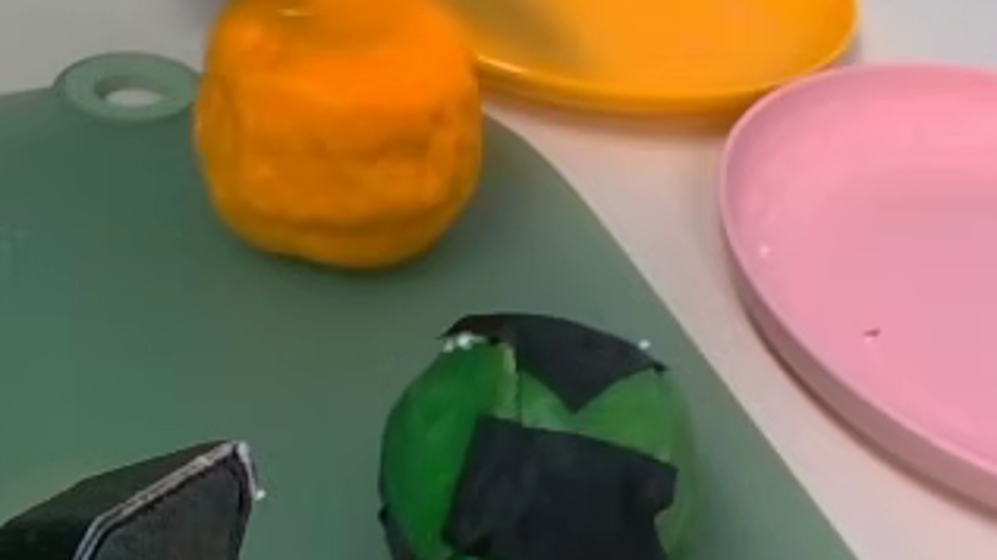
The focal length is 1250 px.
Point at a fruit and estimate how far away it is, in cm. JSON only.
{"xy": [338, 117], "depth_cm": 27.3}
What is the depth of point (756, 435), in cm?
30.0
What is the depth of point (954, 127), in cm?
41.1
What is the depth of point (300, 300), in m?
0.302
